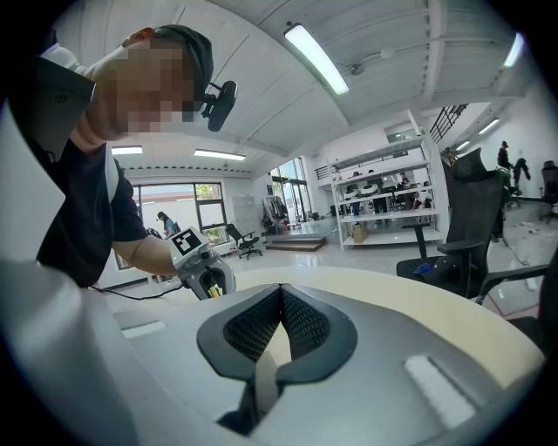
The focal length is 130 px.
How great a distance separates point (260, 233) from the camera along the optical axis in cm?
474.9

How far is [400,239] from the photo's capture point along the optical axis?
1.86m

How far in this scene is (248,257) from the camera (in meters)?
3.55

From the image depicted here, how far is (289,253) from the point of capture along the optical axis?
3.33 m

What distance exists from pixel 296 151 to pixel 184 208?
12.623 feet

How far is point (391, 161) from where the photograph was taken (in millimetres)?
5696

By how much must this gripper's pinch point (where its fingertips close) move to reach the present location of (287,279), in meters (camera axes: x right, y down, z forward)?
(0.030, 0.155, 0.346)

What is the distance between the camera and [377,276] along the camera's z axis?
0.33 meters

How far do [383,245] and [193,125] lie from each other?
434.2 centimetres

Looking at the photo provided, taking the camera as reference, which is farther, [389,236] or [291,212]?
[291,212]

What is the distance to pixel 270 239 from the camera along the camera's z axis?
4681mm

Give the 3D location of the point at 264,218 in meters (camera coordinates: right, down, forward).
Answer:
(-0.650, -0.147, 5.183)

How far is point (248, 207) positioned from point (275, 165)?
1.68 m

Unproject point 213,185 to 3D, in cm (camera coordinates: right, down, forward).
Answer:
(-239.9, -130.5, 425.8)

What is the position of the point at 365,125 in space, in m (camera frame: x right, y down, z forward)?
(1.905, -2.182, 2.245)

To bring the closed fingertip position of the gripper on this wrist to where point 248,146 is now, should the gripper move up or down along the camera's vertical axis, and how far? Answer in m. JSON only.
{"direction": "up", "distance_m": 1.797}

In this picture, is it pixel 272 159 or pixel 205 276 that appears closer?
pixel 205 276

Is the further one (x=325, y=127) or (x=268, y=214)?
(x=268, y=214)

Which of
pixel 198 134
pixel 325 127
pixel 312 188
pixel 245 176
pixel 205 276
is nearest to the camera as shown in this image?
pixel 205 276

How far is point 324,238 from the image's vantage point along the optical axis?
11.443ft

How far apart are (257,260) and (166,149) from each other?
11.242ft

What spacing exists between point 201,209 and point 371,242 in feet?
15.64

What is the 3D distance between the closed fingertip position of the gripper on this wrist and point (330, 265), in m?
2.33

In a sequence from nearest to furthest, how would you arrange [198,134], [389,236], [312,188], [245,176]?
[198,134] → [389,236] → [245,176] → [312,188]

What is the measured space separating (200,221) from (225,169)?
6.492ft

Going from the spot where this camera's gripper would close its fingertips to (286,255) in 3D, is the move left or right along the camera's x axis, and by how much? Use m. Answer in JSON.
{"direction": "right", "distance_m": 0.142}

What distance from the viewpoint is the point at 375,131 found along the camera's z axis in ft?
17.68
